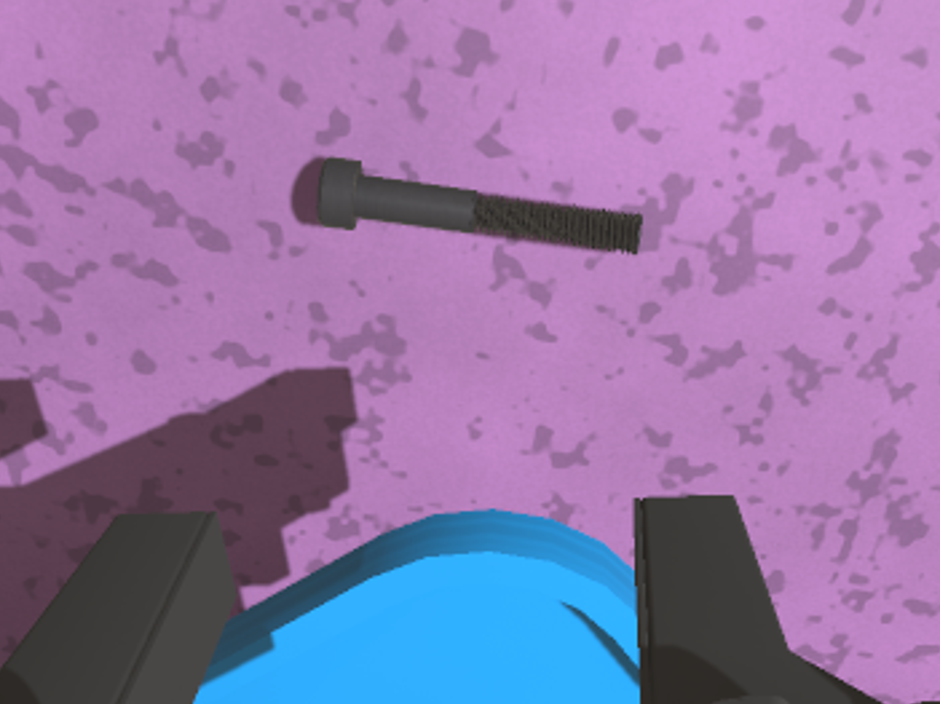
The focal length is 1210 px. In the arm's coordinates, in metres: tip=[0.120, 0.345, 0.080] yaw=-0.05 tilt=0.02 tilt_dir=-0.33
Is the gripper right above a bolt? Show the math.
Bolt: pixel (461, 210)
Spot straight below the gripper: (483, 226)
Offset right in the image: about -0.002 m
Offset up in the image: about 0.005 m
Image right, in the arm's axes = (cos(yaw), sin(yaw)) = (cos(-0.05), sin(-0.05)) = (0.999, -0.050)
Image up, in the arm's axes = (-sin(yaw), cos(yaw)) = (0.050, 0.999)
Move = offset right * image right + offset up * image up = -0.002 * (0.999, -0.050) + 0.005 * (0.050, 0.999) = (-0.002, 0.005) m
New position = tip + move = (0.120, 0.345) + (-0.002, 0.005) = (0.118, 0.350) m
Length of the move = sqrt((-0.002)^2 + 0.005^2) = 0.005 m
Lined up (within 0.02 m)? 0.005 < 0.02, so yes
